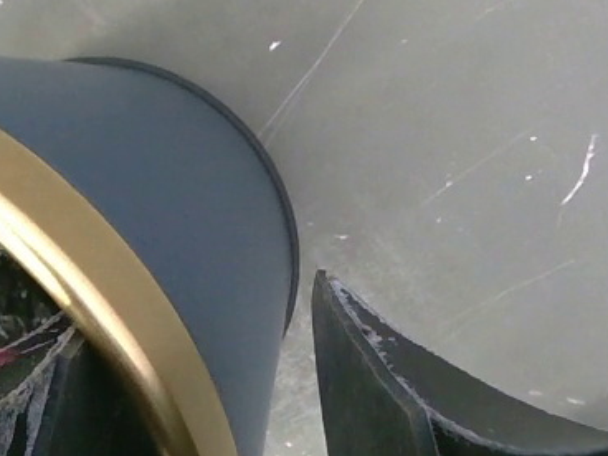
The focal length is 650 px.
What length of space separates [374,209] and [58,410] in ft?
0.977

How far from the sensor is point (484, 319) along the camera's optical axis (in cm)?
38.5

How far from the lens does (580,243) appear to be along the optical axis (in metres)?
0.375

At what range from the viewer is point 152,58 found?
356mm

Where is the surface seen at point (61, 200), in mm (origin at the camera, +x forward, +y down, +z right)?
(112, -5, -43)

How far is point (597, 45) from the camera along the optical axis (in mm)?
353

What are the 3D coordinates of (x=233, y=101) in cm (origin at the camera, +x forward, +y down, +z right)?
(36.0, -7.1, -4.0)

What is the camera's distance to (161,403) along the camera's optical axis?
0.110 metres

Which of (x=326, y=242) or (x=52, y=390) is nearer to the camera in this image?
(x=52, y=390)

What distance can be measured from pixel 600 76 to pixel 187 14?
8.84 inches

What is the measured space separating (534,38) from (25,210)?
1.037 feet

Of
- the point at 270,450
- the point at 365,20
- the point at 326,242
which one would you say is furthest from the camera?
the point at 270,450

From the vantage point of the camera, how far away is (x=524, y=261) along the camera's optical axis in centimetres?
37.8

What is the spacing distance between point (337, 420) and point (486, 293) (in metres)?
0.277

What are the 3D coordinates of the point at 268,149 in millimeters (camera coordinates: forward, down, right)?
(367, -45, -21)

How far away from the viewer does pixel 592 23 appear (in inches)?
13.80

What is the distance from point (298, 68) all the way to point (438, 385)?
0.949 feet

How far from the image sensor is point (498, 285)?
0.381 m

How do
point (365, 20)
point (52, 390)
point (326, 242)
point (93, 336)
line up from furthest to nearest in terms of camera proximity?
point (326, 242), point (365, 20), point (93, 336), point (52, 390)

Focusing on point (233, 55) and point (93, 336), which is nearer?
point (93, 336)

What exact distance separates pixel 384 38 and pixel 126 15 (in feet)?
0.471

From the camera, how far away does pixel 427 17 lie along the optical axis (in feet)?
1.149

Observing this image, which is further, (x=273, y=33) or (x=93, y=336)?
(x=273, y=33)
